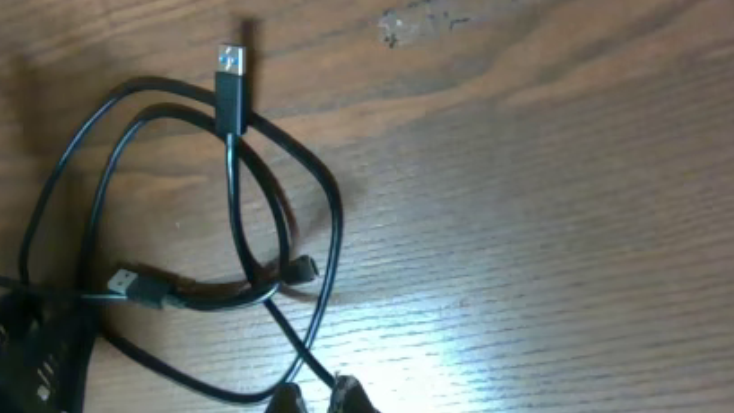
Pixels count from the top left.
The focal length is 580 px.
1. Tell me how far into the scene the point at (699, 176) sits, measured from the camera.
Somewhere near 24.5 cm.
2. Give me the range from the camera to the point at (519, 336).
Roughly 26.7 cm.
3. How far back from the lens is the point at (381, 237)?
It's roughly 27.1 cm from the lens.
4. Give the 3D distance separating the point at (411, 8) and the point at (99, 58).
It's about 15.5 cm.
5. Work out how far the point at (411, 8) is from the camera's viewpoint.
Estimated at 25.3 cm.
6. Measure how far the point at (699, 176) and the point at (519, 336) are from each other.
My estimate is 9.7 cm.
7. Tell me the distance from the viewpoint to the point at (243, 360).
It's about 29.3 cm away.
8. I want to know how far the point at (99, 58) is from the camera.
Its depth is about 28.1 cm.
